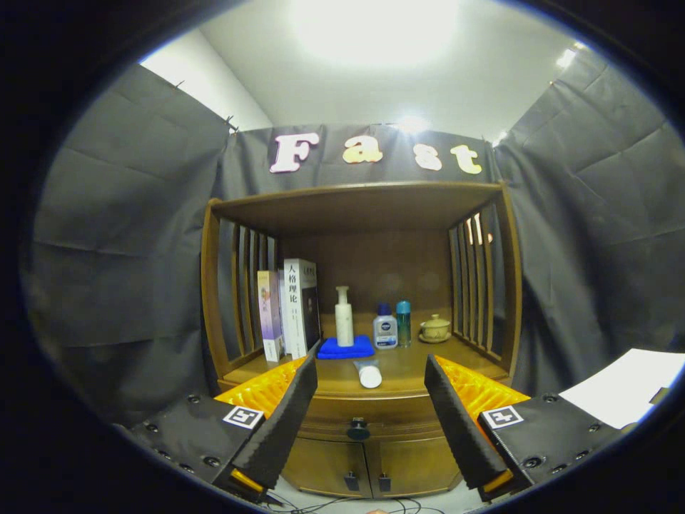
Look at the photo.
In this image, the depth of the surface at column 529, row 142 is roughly 0.896 meters.
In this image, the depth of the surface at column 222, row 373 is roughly 0.356 meters.
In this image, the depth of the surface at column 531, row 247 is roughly 0.886 meters.
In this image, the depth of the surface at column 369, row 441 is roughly 0.277 meters.
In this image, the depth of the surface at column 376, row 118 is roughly 2.499 meters.
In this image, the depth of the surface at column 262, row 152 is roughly 1.225 meters.
